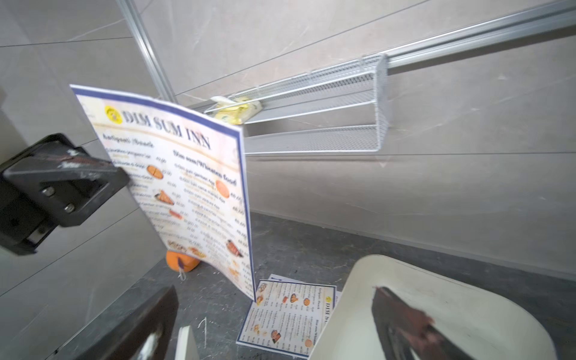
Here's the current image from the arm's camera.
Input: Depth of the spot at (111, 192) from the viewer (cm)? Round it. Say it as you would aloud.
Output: nineteen centimetres
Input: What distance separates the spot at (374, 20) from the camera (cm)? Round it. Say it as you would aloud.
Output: thirty-six centimetres
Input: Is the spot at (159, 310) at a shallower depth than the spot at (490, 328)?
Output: yes
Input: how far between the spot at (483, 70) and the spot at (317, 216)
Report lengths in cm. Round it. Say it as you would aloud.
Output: forty-nine centimetres
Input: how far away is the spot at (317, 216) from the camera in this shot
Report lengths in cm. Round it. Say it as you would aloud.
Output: sixty-eight centimetres
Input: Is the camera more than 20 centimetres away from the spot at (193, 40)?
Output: yes
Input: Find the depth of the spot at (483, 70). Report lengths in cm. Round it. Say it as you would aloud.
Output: thirty-two centimetres
